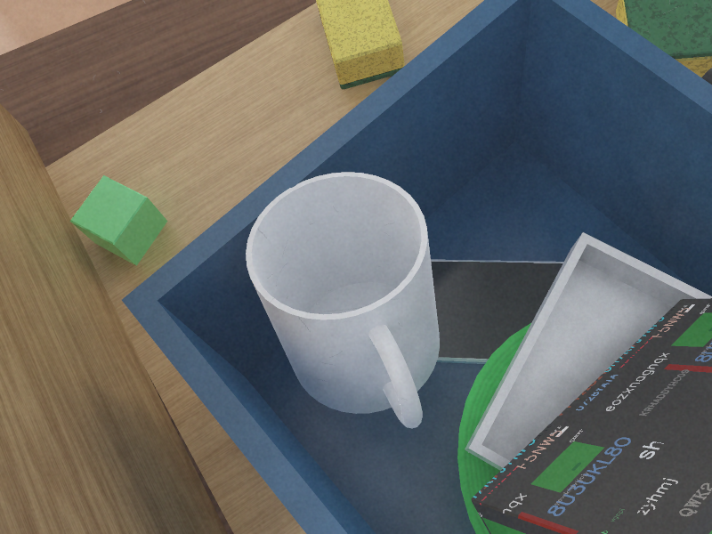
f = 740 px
Distance of point (606,240) from the lens? No need to be exact.
Somewhere near 54 centimetres.
Estimate the real-world distance between the mug at pixel (345,269) and point (283,117). No need to be exact.
It's about 21 centimetres.
camera to point (337,407) distance pls
No need to be exact.
The camera is 43 centimetres from point (337,407).
